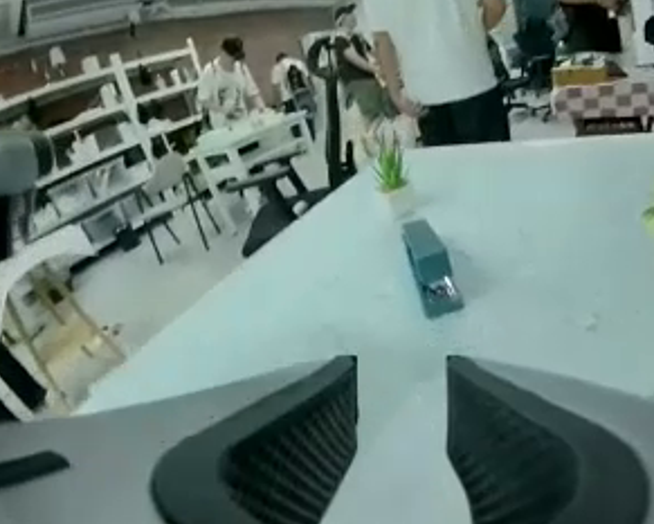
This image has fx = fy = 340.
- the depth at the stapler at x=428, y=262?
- Roughly 279 millimetres.
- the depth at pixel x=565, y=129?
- Roughly 2549 millimetres.
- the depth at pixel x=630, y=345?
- Roughly 192 millimetres.
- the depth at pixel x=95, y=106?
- Roughly 3481 millimetres.
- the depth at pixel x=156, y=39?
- Roughly 3759 millimetres.
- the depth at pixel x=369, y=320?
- Roughly 333 millimetres.
